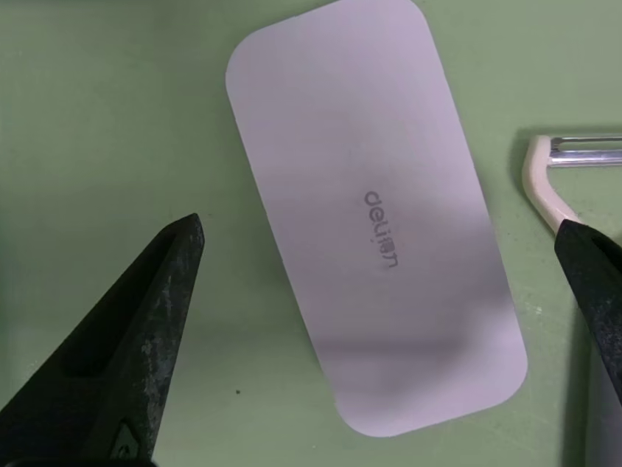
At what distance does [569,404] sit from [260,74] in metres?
0.156

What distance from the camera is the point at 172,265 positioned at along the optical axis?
102 millimetres

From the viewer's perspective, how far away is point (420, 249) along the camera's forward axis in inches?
5.35

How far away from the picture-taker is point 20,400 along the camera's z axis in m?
0.071

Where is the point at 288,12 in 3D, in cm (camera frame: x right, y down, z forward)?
(-0.7, -7.5, 16.3)

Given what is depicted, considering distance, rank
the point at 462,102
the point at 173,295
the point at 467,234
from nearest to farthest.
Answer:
1. the point at 173,295
2. the point at 467,234
3. the point at 462,102

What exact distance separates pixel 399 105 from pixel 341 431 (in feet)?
0.385

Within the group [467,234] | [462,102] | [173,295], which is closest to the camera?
[173,295]

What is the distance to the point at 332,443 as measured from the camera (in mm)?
175

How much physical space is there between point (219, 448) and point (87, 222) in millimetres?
97

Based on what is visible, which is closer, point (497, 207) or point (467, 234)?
point (467, 234)

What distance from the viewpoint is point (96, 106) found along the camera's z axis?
0.566 ft

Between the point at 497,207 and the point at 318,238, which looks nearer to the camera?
the point at 318,238

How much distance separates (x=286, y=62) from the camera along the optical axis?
141 mm

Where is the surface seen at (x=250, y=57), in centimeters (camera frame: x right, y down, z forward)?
(-1.8, -5.2, 14.3)

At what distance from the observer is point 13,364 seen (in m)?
0.185

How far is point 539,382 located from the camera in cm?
16.6

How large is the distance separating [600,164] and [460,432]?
0.352 feet

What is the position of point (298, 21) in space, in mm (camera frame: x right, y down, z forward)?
(-3, -62, 142)

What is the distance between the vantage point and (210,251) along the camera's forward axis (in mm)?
173

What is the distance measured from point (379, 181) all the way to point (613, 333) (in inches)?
2.77

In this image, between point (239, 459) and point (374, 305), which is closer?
point (374, 305)
